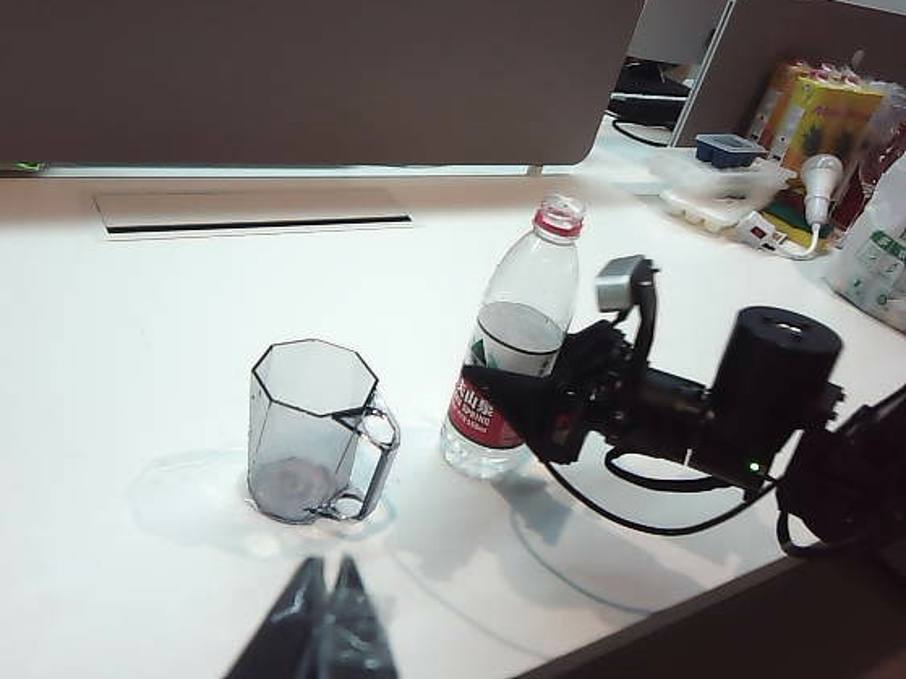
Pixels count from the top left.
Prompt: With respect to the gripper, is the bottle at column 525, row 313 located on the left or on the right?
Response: Right

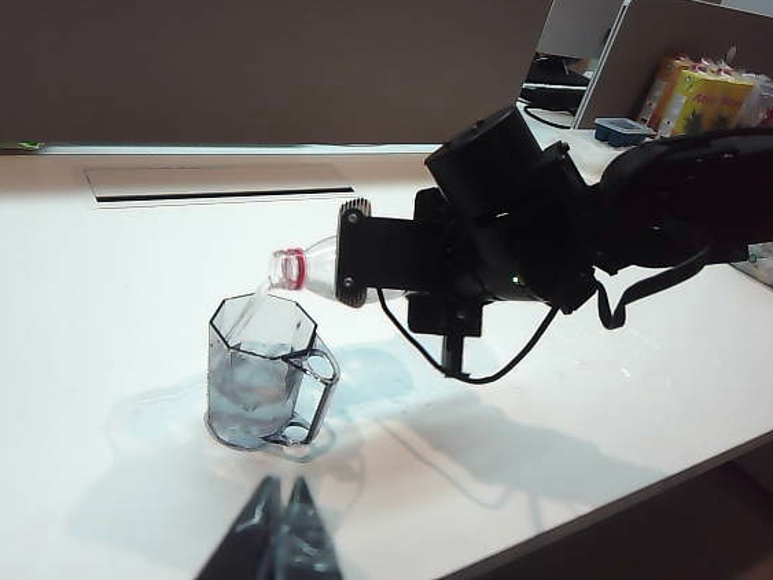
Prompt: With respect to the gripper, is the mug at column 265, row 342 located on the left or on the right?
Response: Left

